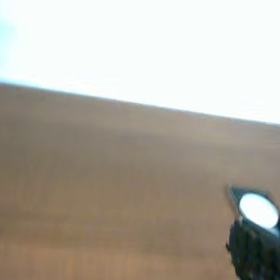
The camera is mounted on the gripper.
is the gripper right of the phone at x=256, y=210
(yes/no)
no

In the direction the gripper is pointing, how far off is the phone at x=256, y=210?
242 mm

